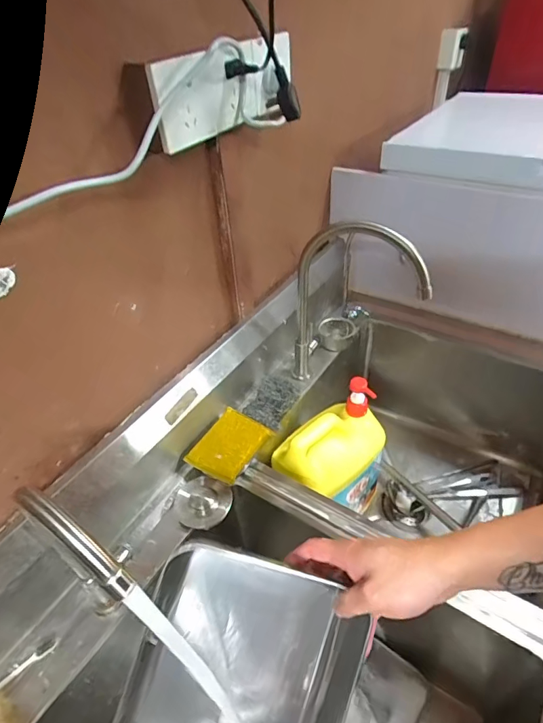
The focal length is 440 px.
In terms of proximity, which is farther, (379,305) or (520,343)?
(379,305)

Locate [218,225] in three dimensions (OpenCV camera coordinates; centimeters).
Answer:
(-8.1, -20.7, 67.1)

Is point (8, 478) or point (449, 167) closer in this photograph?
point (8, 478)

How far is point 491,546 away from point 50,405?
0.497 meters

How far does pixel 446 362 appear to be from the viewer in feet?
3.480

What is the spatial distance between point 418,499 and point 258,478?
15.48 inches

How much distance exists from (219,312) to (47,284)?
0.297 m

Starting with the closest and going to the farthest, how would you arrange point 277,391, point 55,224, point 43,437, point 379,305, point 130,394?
1. point 55,224
2. point 43,437
3. point 130,394
4. point 277,391
5. point 379,305

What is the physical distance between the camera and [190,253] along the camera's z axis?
65.4 centimetres

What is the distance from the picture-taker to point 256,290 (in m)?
0.794

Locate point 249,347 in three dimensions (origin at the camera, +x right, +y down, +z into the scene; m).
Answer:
(-0.041, -0.025, 0.798)

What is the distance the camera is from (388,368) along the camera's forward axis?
111.1cm

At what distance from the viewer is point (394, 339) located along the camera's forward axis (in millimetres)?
1034

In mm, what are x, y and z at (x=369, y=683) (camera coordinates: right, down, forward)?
(154, 505, 689)

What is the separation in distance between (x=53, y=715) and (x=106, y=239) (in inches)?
22.19

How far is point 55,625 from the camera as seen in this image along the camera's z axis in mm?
542

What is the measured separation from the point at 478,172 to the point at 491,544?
0.663 m

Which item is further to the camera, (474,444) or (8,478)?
(474,444)

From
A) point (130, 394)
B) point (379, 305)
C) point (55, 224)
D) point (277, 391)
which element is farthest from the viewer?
point (379, 305)

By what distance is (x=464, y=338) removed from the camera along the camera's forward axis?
0.897 m

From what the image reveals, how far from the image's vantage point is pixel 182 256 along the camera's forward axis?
2.116ft

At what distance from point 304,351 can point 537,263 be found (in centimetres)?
47.9

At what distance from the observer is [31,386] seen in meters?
0.511
